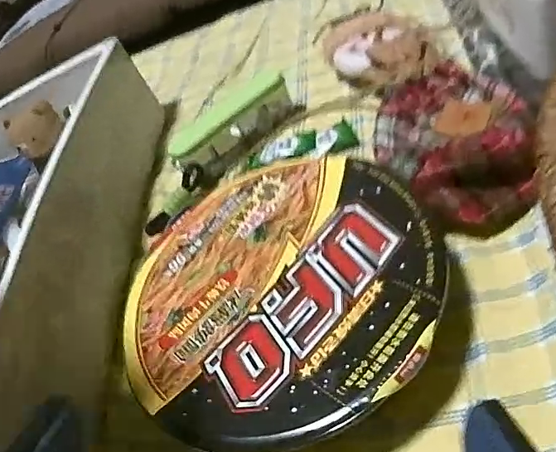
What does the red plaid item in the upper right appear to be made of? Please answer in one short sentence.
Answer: It appears to be made of fabric.
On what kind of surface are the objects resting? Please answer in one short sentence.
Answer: They are resting on a surface covered with a yellow and white checked cloth.
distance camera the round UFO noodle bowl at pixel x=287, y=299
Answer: 0.234 m.
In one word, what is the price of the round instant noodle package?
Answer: Unknown
